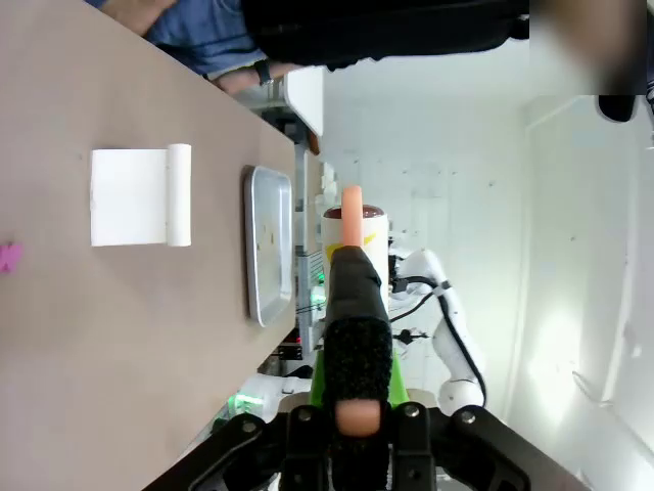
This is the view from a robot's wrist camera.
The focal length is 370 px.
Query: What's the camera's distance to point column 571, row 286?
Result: 2374 mm
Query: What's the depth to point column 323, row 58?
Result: 636 mm
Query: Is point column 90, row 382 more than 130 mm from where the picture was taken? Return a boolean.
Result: True
